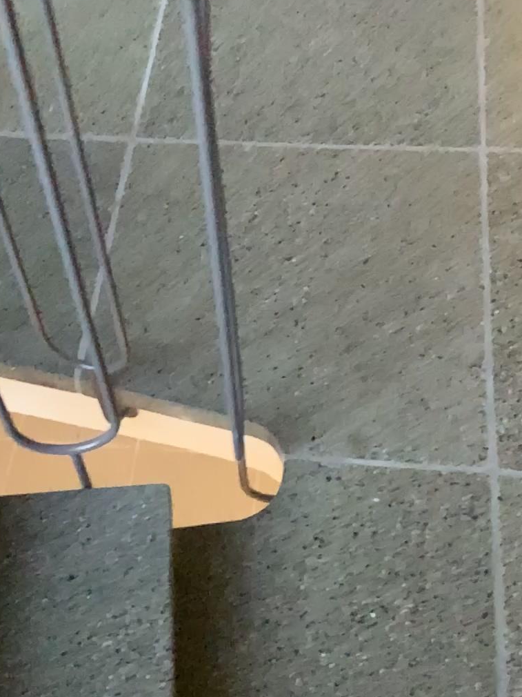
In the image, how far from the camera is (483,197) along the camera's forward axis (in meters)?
2.01

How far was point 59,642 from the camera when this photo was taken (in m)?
1.41

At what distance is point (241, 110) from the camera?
2171 mm

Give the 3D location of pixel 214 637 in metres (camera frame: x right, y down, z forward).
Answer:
(-0.07, 0.40, 1.55)

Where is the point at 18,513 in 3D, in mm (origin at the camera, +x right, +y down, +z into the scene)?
(-337, 228, 1520)

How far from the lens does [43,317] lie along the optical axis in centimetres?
175

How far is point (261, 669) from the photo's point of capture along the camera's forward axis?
4.98 feet

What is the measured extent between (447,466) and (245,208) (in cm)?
63

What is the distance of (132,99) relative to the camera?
7.17 feet

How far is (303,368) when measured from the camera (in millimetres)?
1800

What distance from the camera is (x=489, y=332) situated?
1.84m

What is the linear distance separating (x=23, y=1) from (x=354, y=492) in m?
0.99

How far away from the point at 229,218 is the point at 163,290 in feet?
0.67

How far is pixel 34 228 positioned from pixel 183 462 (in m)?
0.47

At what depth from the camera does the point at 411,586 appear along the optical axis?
1578 millimetres

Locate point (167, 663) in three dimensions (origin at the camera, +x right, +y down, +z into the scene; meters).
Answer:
(-0.12, 0.41, 1.43)
